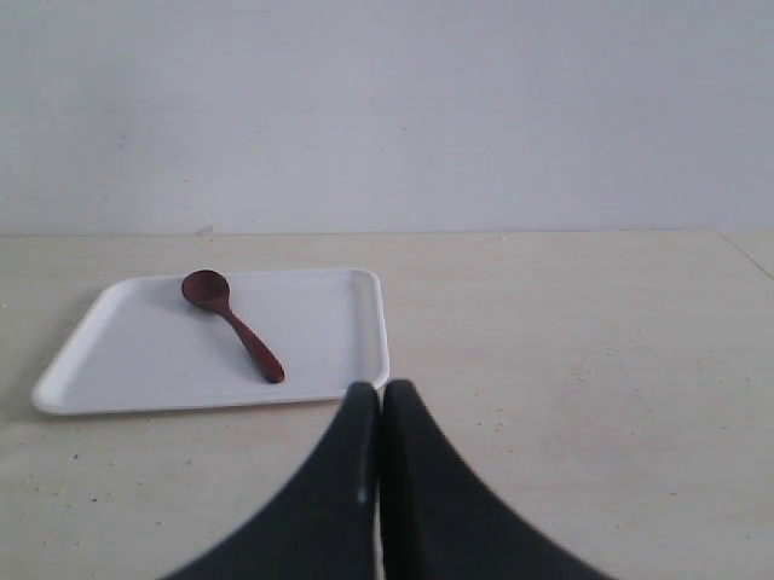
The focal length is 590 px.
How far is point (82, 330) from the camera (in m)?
0.507
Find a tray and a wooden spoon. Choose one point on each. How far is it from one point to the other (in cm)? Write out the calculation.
Tray: pixel (146, 351), depth ≈ 49.4 cm
Wooden spoon: pixel (206, 289), depth ≈ 56.6 cm
Gap across the image ≈ 5.5 cm
Depth gap = 56.6 − 49.4 = 7.2 cm
Total distance = √(gap across the image² + depth gap²) = √(5.5² + 7.2²) = 9.1 cm
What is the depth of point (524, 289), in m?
0.577
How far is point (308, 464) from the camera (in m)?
0.085
